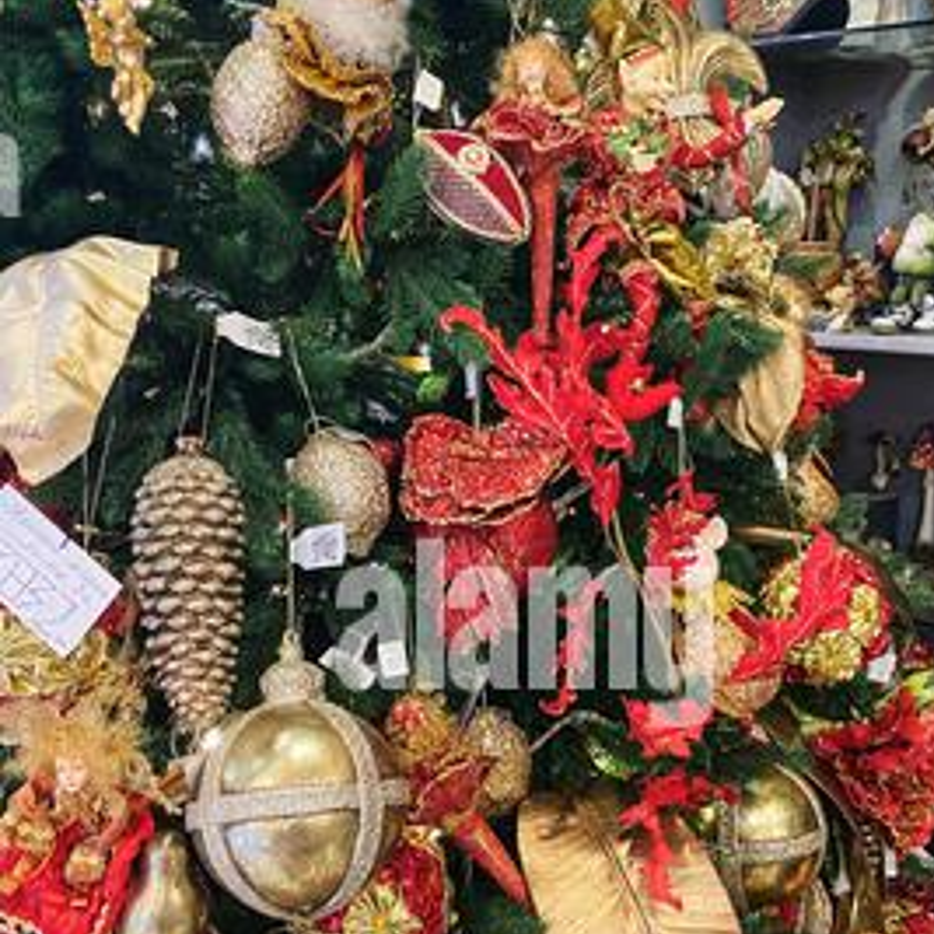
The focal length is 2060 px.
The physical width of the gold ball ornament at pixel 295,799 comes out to 96 millimetres.
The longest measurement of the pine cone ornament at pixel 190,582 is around 138 millimetres.
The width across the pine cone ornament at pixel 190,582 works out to 49 millimetres.
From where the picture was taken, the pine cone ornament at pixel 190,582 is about 966 millimetres away.
